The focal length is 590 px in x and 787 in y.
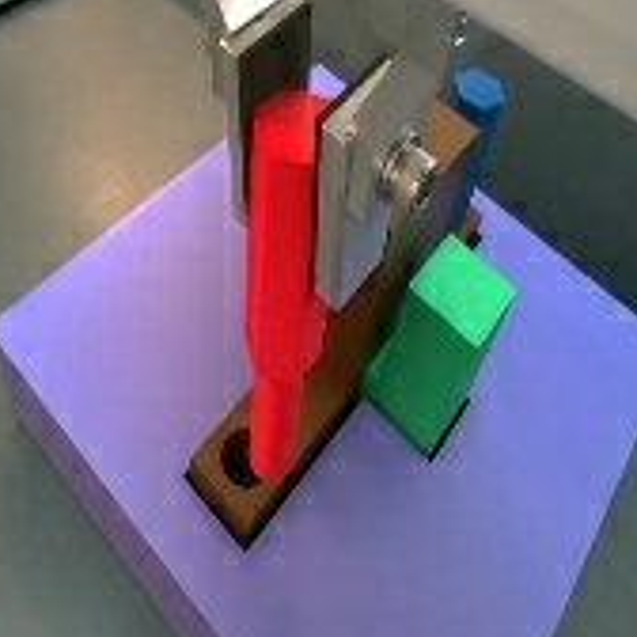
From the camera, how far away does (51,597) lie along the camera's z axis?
0.245 m

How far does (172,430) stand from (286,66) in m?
0.137

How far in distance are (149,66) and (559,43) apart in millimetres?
416

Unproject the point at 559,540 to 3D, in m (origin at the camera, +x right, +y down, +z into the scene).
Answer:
(0.096, 0.067, 0.241)

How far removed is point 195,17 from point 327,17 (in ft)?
0.352

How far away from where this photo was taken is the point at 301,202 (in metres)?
0.130

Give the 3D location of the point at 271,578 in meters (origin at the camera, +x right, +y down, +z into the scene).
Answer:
(-0.017, 0.071, 0.213)

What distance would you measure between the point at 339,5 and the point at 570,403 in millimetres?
283

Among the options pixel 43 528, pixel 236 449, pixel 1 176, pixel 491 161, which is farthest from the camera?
pixel 491 161

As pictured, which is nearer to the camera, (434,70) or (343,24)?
(434,70)

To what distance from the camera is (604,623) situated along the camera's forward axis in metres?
0.285

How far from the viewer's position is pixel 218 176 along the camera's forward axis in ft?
1.017

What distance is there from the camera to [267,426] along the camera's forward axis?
0.182 metres

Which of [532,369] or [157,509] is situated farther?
[532,369]

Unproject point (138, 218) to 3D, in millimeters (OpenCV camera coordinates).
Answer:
(-89, -37, 287)

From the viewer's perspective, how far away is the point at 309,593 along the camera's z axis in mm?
213

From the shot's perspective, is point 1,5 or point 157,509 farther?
point 1,5

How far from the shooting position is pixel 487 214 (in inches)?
13.03

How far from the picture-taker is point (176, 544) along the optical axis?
0.212 m

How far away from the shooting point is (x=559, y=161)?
0.383m

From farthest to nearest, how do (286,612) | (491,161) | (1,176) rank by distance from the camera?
1. (491,161)
2. (1,176)
3. (286,612)

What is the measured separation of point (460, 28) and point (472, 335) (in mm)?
124
